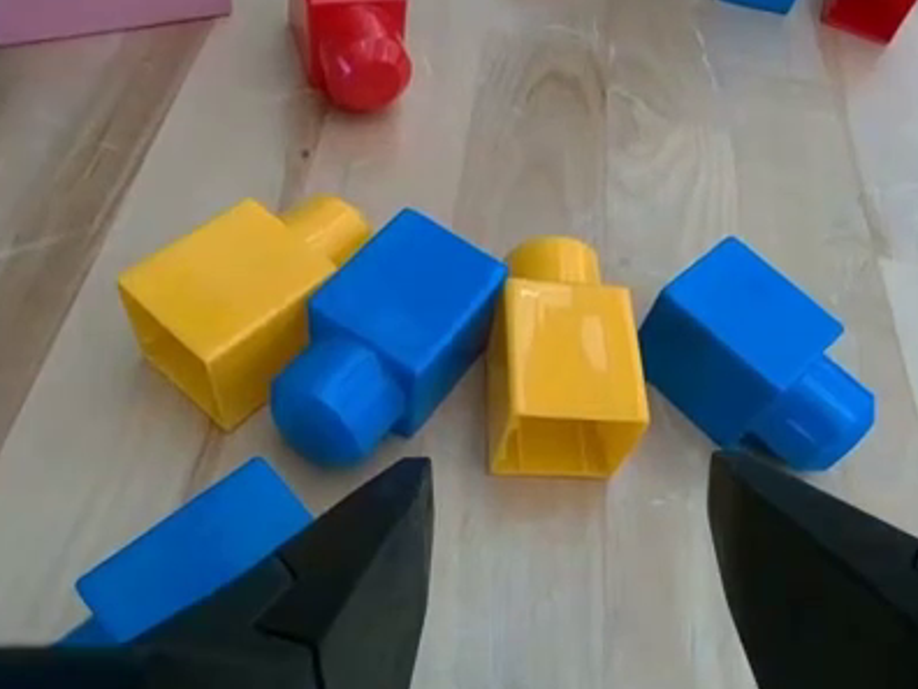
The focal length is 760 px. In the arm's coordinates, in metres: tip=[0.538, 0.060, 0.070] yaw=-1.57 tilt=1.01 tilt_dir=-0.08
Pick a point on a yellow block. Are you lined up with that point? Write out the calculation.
Yellow block: pixel (214, 295)
Where the gripper would land if lowered straight down: (501, 631)
Gap right in the picture: about -0.067 m
Gap up in the picture: about 0.057 m
Picture right, in the arm's axes = (cos(yaw), sin(yaw)) = (cos(-1.57), sin(-1.57)) = (0.001, -1.000)
Picture up, in the arm's axes = (-sin(yaw), cos(yaw)) = (1.000, 0.001)
Move = gap right * picture right + gap up * picture up = -0.067 * (0.001, -1.000) + 0.057 * (1.000, 0.001) = (0.057, 0.067) m
New position = tip + move = (0.538, 0.060) + (0.057, 0.067) = (0.595, 0.127) m
Distance to move = sqrt(0.057^2 + 0.067^2) = 0.088 m
Lined up (within 0.02 m)? 0.088 >= 0.02, so no
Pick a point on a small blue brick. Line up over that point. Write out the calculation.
Small blue brick: pixel (244, 516)
Where the gripper would land if lowered straight down: (501, 631)
Gap right in the picture: about -0.052 m
Gap up in the picture: about 0.009 m
Picture right, in the arm's axes = (cos(yaw), sin(yaw)) = (cos(-1.57), sin(-1.57)) = (0.001, -1.000)
Picture up, in the arm's axes = (-sin(yaw), cos(yaw)) = (1.000, 0.001)
Move = gap right * picture right + gap up * picture up = -0.052 * (0.001, -1.000) + 0.009 * (1.000, 0.001) = (0.009, 0.052) m
New position = tip + move = (0.538, 0.060) + (0.009, 0.052) = (0.547, 0.112) m
Distance to move = sqrt(0.009^2 + 0.052^2) = 0.053 m
Lined up already (within 0.02 m)? 0.053 >= 0.02, so no
